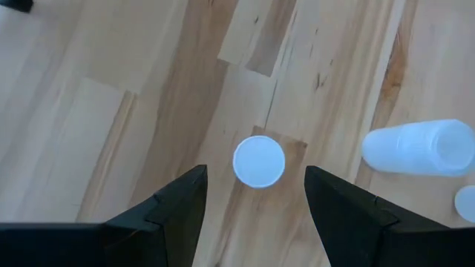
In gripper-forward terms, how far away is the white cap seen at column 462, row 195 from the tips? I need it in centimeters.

7

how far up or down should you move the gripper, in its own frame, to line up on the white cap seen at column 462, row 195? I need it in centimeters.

down by 5

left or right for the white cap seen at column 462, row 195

right

